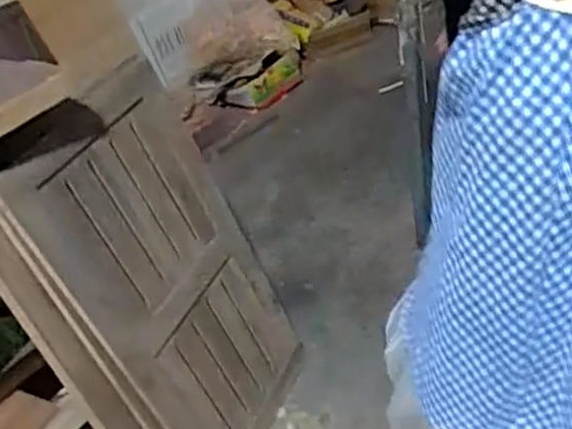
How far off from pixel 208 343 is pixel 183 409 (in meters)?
0.131

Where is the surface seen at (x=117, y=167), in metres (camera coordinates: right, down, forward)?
(-0.279, -0.078, 1.192)

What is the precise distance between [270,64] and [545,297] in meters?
1.704

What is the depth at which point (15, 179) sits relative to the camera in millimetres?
982

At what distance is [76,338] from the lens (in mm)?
1149

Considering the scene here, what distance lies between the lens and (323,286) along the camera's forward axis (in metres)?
1.828

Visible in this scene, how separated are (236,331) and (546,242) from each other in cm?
72.1

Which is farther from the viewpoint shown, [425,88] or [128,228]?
[425,88]

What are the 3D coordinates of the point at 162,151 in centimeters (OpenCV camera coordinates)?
(-22.2, -11.2, 128.7)

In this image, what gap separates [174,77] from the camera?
250.0cm

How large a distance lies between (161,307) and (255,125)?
1.314 m

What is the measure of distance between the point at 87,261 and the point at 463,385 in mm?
613

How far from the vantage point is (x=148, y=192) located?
124.2cm

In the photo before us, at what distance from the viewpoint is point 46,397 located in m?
1.462

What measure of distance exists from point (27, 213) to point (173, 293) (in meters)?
0.325

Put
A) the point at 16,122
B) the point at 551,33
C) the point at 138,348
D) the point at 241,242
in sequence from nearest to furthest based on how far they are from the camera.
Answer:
1. the point at 551,33
2. the point at 16,122
3. the point at 138,348
4. the point at 241,242

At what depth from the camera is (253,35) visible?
2.424 metres

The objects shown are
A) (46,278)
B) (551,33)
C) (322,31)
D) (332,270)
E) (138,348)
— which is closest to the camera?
(551,33)

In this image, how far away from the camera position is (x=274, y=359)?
1.493 meters

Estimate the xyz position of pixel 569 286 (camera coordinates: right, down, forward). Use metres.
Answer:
(0.357, 0.090, 0.853)

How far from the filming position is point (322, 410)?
1.535 m

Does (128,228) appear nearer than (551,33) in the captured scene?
No

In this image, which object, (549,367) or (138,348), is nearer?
(549,367)
